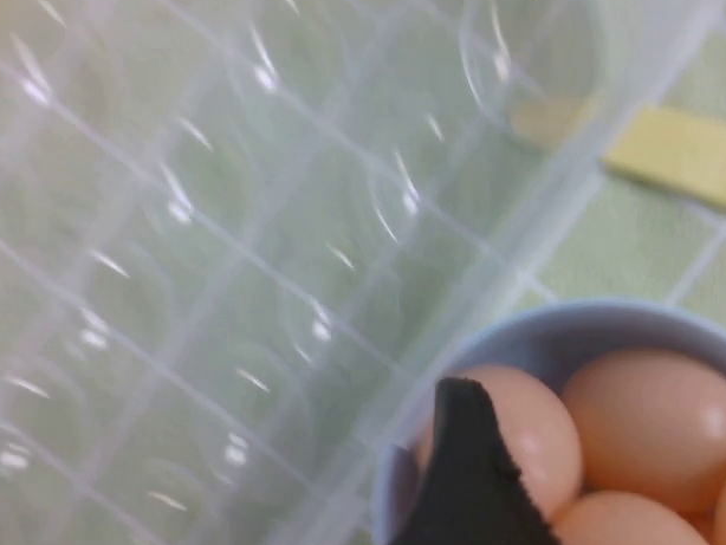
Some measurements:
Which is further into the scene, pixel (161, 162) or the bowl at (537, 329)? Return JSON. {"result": "pixel (161, 162)"}
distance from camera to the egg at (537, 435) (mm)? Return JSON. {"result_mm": 174}
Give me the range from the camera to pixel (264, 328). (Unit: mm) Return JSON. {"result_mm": 239}
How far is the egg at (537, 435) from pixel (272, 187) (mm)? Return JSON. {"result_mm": 119}
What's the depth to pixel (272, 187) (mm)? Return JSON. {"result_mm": 240}
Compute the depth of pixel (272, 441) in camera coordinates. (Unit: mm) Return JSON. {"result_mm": 239}
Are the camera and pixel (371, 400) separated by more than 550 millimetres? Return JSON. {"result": false}
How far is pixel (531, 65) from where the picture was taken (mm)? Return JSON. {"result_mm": 232}
